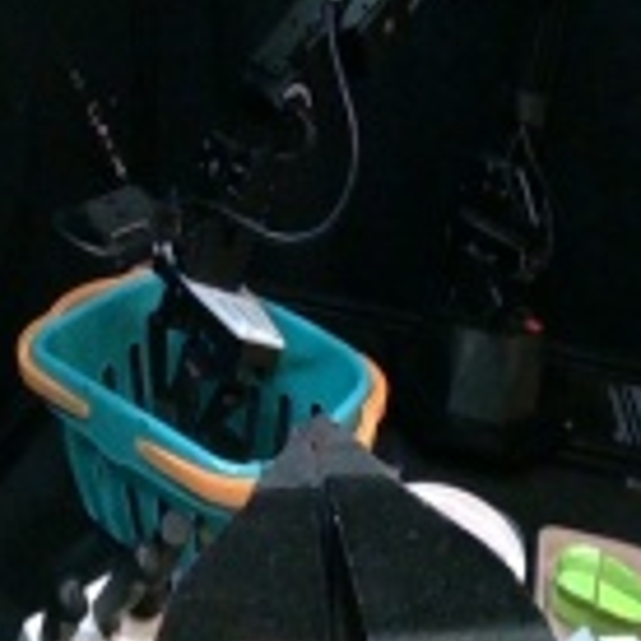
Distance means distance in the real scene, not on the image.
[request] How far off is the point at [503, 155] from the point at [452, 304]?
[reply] 142 mm
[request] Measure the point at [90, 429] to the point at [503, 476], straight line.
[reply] 436 mm
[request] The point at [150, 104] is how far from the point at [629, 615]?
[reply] 754 mm
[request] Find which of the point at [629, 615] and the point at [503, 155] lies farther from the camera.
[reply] The point at [503, 155]
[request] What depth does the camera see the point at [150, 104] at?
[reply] 1007 mm
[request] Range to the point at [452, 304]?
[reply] 869 mm
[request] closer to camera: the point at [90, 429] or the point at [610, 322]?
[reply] The point at [90, 429]
